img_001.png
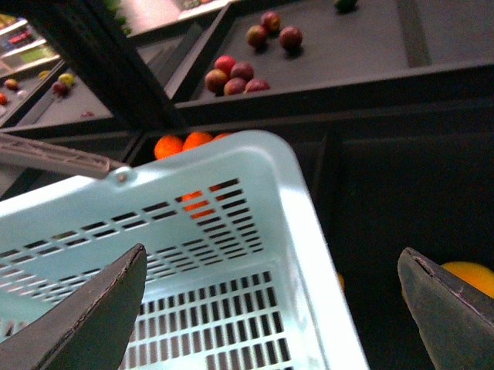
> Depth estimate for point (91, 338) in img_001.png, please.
Approximately 7 centimetres.
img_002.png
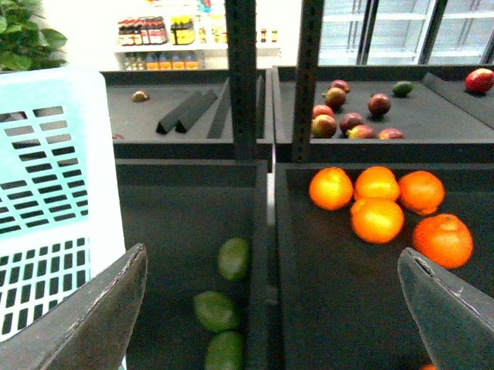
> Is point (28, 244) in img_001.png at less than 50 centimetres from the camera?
Yes
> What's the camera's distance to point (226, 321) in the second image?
I'd say 44 centimetres.
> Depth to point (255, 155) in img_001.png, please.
22 centimetres from the camera.
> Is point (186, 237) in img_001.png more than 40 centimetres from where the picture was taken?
No
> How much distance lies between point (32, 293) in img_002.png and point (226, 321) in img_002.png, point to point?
Somewhere around 25 centimetres.
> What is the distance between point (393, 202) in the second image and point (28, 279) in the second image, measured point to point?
It's about 61 centimetres.
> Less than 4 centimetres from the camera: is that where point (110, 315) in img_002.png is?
No
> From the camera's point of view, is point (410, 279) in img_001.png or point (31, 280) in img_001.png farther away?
Point (31, 280) in img_001.png, by depth.
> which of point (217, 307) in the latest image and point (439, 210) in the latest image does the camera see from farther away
Point (439, 210) in the latest image is more distant.
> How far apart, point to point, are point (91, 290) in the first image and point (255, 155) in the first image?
approx 16 centimetres
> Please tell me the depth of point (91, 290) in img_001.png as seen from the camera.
Roughly 7 centimetres.
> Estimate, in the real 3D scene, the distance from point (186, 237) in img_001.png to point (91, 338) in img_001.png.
It comes to 24 centimetres.
